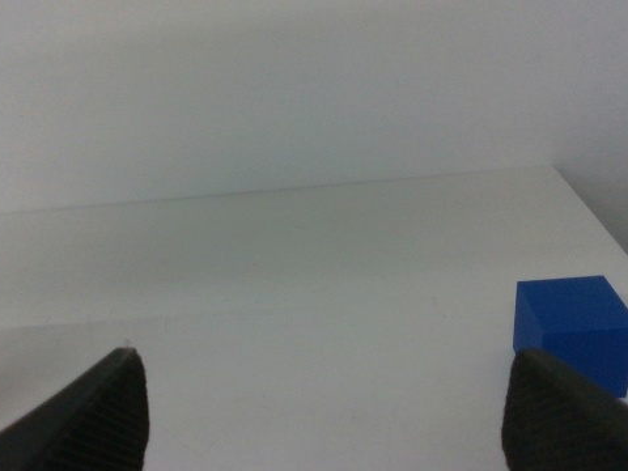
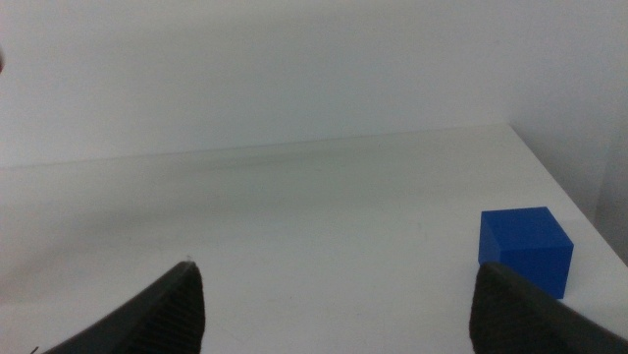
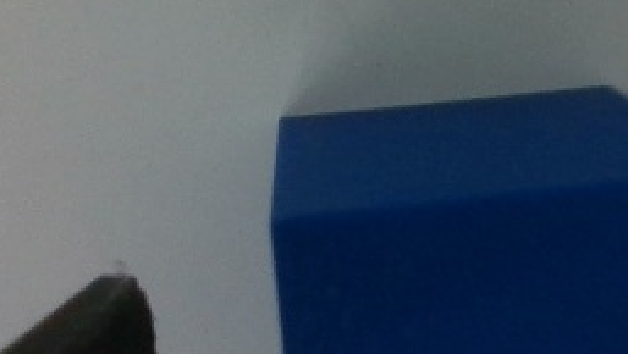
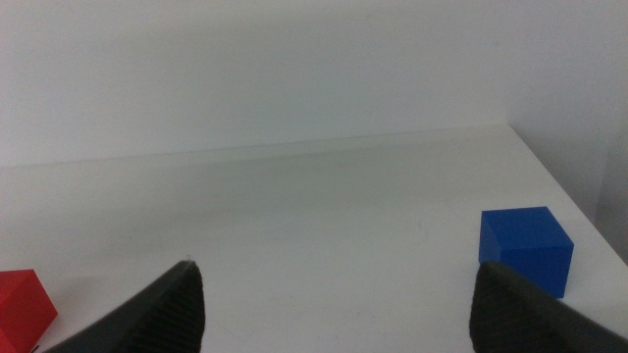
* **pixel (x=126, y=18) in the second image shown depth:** 58.4 centimeters.
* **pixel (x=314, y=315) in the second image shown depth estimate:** 35.2 centimeters.
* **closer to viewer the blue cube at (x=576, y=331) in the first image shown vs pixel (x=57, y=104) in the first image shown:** The blue cube at (x=576, y=331) in the first image shown.
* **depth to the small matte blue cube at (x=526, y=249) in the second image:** 30.6 centimeters.
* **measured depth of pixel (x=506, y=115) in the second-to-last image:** 15.1 centimeters.
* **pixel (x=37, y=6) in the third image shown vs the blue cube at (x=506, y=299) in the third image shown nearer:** The blue cube at (x=506, y=299) in the third image shown.
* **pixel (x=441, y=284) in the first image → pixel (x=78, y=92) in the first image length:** 41.6 centimeters.
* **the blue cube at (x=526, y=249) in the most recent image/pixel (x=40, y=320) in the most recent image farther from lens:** Pixel (x=40, y=320) in the most recent image.
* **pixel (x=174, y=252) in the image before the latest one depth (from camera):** 17.9 centimeters.
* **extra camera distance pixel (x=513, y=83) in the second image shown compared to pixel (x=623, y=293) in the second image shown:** 26.4 centimeters.
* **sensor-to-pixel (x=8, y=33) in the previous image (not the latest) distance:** 16.9 centimeters.
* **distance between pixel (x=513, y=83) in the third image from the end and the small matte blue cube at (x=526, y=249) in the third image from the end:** 36.9 centimeters.
